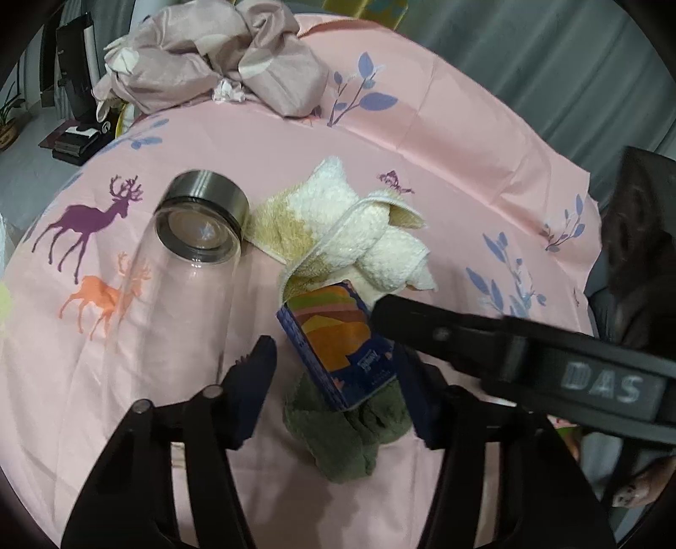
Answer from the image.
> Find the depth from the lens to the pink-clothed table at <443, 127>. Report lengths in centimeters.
37.6cm
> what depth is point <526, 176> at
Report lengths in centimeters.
41.2cm
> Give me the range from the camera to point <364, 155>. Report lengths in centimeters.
33.0cm
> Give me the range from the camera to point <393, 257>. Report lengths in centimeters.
17.1cm
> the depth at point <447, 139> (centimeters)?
39.0cm
